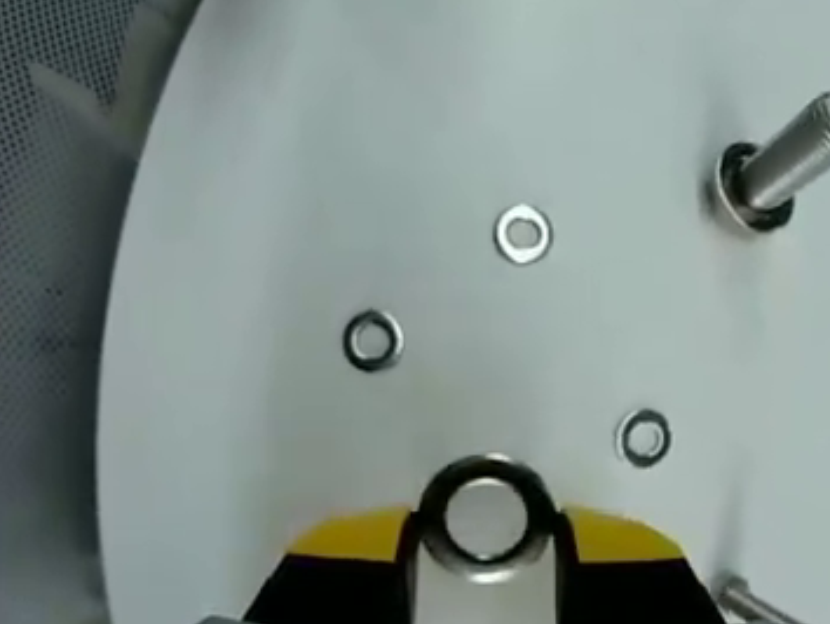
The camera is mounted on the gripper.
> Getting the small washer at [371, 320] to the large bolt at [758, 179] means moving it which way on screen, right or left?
right
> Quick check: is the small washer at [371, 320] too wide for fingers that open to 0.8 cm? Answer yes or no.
yes
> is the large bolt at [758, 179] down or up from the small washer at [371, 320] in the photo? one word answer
up
